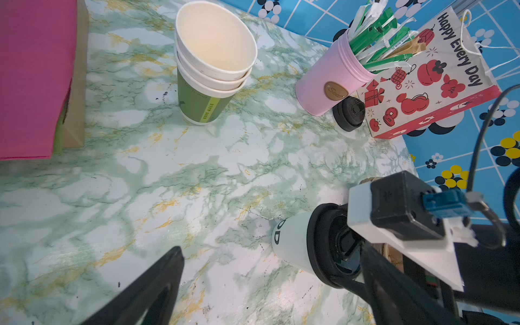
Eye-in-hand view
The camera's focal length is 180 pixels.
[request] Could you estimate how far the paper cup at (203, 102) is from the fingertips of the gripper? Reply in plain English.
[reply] Looks like 19.8cm.
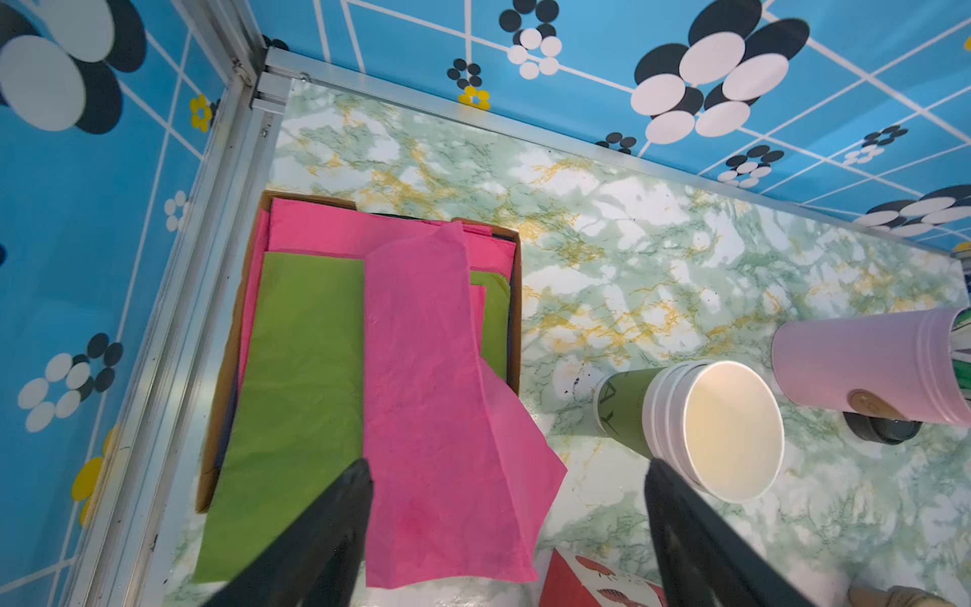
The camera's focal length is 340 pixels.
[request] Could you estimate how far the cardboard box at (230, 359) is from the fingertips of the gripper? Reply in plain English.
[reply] Looks like 23.6cm.
